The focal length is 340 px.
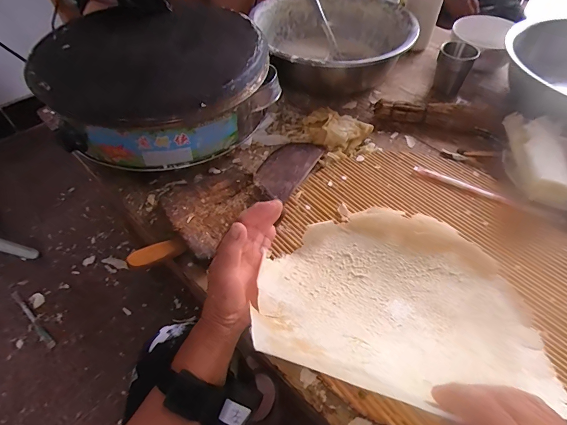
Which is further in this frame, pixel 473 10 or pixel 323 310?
pixel 473 10

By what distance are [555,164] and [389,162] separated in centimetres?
23.9

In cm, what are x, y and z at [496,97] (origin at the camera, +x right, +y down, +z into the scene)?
(47.7, -25.8, 75.6)

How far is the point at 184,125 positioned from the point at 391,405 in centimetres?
44.9

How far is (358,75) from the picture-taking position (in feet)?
2.370

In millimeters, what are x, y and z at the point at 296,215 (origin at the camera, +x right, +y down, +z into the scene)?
(20, 4, 523)

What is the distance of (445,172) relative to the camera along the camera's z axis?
0.578 metres

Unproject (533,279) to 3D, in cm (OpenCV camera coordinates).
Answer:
(33.0, 8.8, 44.5)

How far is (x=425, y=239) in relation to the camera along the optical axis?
0.476 m

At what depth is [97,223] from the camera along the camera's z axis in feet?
3.886

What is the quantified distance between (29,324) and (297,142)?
0.889 metres

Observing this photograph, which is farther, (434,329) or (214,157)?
(214,157)

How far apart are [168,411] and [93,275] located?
0.831m

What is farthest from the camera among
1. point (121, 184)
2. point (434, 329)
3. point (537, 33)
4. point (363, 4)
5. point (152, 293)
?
point (152, 293)

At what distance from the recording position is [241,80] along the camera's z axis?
53.8cm

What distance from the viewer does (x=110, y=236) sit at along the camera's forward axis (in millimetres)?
1133

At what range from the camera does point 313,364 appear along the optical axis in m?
0.275

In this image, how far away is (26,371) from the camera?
34.27 inches

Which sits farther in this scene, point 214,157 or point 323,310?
point 214,157

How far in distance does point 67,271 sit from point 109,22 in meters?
0.726

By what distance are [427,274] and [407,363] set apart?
14.5 centimetres

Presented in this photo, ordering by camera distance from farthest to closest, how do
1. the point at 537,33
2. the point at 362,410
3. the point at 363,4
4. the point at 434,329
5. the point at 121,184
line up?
the point at 363,4, the point at 537,33, the point at 121,184, the point at 434,329, the point at 362,410

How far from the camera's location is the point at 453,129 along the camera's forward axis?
0.637 metres
